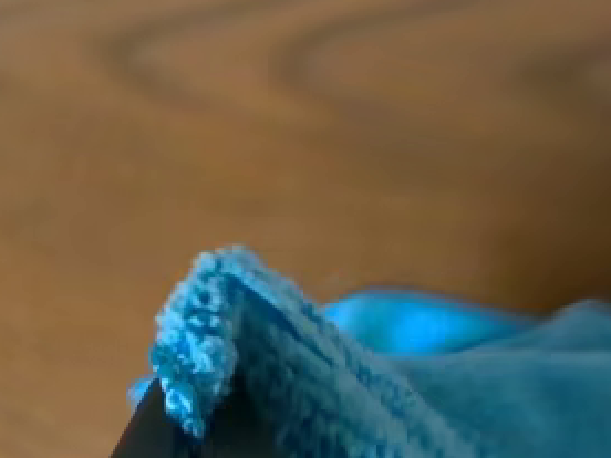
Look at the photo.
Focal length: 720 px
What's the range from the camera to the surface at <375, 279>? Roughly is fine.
Roughly 28 centimetres.
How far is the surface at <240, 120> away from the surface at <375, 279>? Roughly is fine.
Roughly 9 centimetres.
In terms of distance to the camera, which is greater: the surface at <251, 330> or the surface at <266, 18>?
The surface at <266, 18>.
